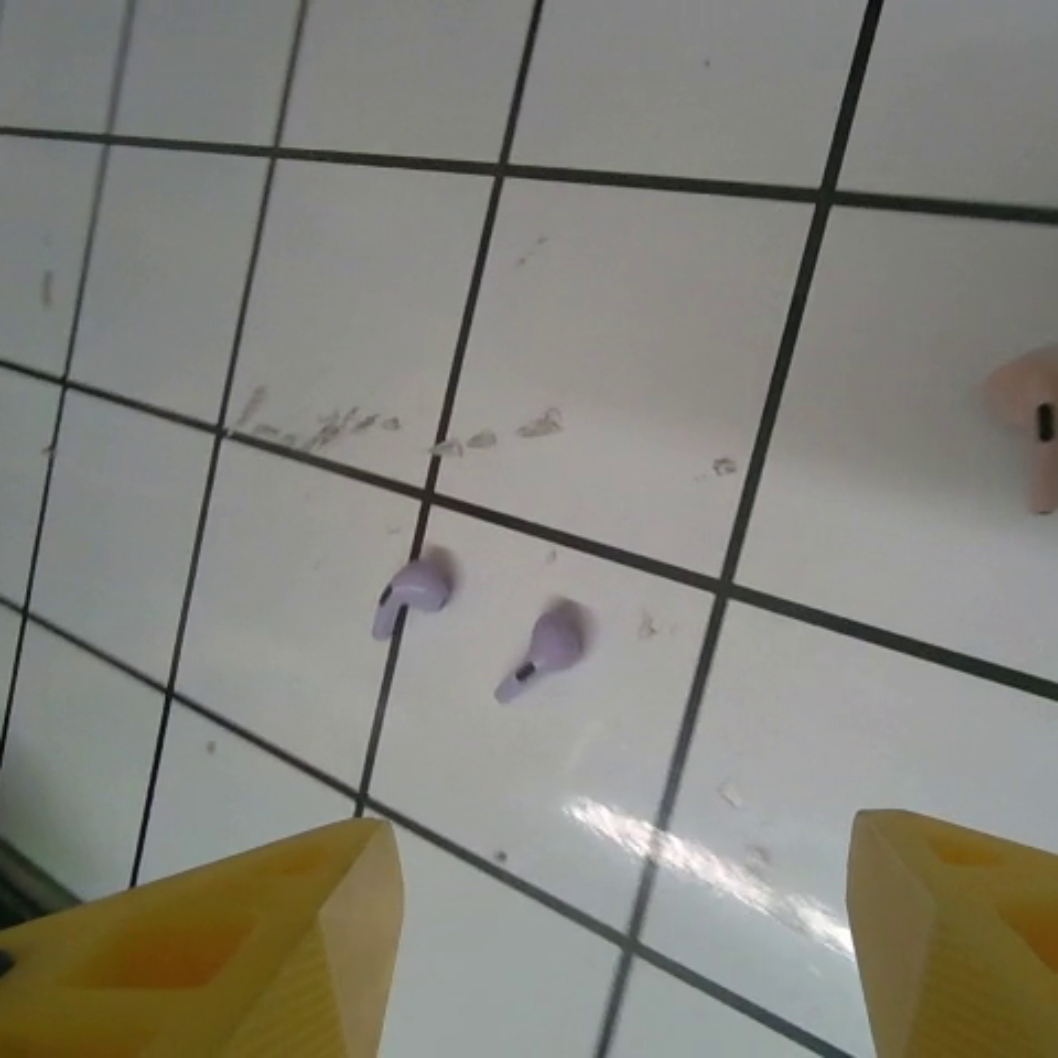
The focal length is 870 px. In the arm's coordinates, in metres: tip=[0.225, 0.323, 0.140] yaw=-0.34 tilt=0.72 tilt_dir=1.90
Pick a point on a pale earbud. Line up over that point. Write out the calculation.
Pale earbud: at (1032, 395)
Spot straight below the gripper: (878, 716)
Gap right in the picture ≈ 0.038 m
Gap up in the picture ≈ 0.071 m
Picture right, in the arm's axes = (cos(yaw), sin(yaw)) = (cos(-0.34), sin(-0.34)) = (0.943, -0.333)
Picture up, in the arm's axes = (-sin(yaw), cos(yaw)) = (0.333, 0.943)
Move = gap right · picture right + gap up · picture up = 0.038 · (0.943, -0.333) + 0.071 · (0.333, 0.943) = (0.059, 0.054) m
Goal = tip + move = (0.225, 0.323) + (0.059, 0.054) = (0.284, 0.377) m
Length of the move = √(0.059² + 0.054²) = 0.080 m
Lined up to begin with (within 0.02 m)? 0.080 ≥ 0.02, so no
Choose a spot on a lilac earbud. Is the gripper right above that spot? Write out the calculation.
Lilac earbud: at (419, 585)
Spot straight below the gripper: (878, 716)
Gap right in the picture ≈ -0.128 m
Gap up in the picture ≈ 0.034 m
Picture right, in the arm's axes = (cos(yaw), sin(yaw)) = (cos(-0.34), sin(-0.34)) = (0.943, -0.333)
Picture up, in the arm's axes = (-sin(yaw), cos(yaw)) = (0.333, 0.943)
Move = gap right · picture right + gap up · picture up = -0.128 · (0.943, -0.333) + 0.034 · (0.333, 0.943) = (-0.109, 0.075) m
Goal = tip + move = (0.225, 0.323) + (-0.109, 0.075) = (0.116, 0.398) m
Length of the move = √((-0.109)² + 0.075²) = 0.132 m
Lined up (within 0.02 m)? 0.132 ≥ 0.02, so no
